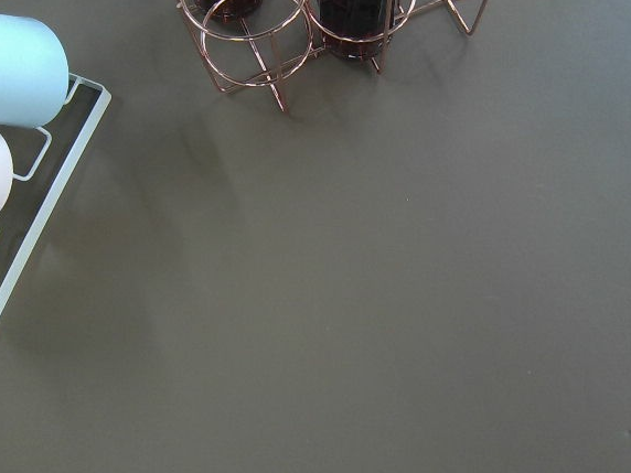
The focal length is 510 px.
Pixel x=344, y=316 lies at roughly 40.1 cm from the camera.
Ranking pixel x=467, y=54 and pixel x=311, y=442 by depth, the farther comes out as pixel x=467, y=54.
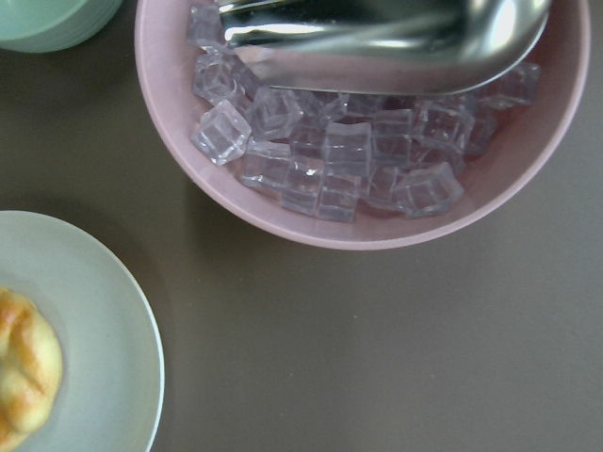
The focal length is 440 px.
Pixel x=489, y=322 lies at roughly 28.1 cm from the camera.
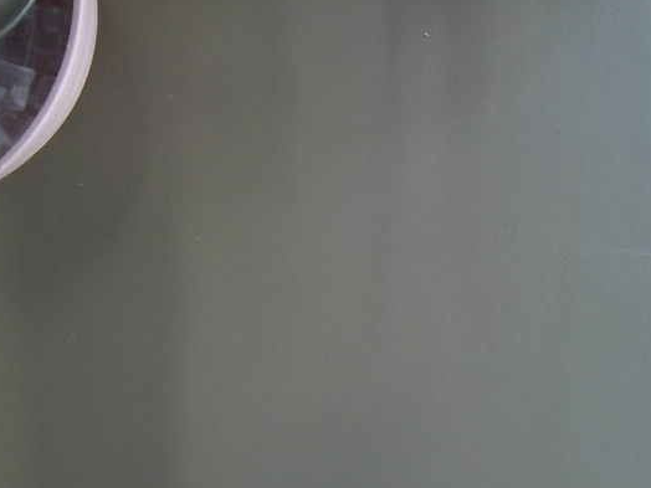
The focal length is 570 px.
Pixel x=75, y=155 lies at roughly 32.4 cm from the camera.
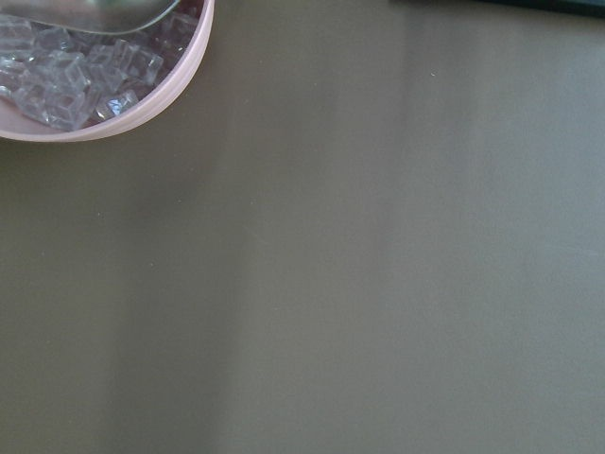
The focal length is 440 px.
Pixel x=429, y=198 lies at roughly 34.2 cm from the camera.
